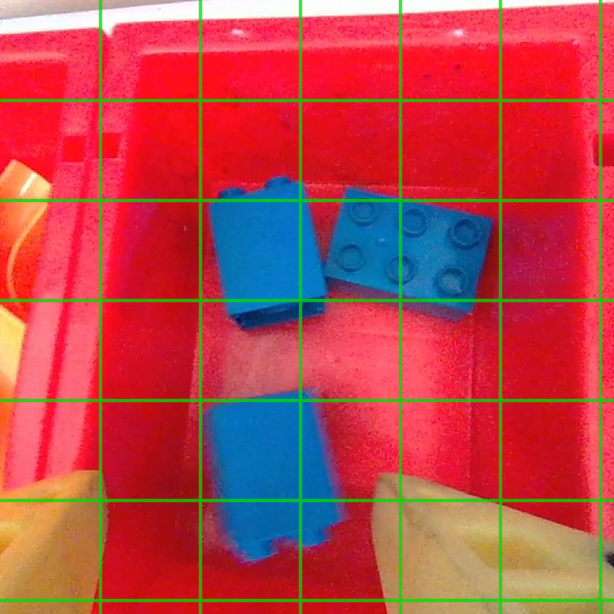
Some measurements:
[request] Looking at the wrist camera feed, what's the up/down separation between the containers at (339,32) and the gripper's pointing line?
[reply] up: 78 millimetres
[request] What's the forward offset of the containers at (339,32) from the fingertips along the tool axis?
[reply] 68 millimetres
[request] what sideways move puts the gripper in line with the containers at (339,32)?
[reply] right: 23 millimetres
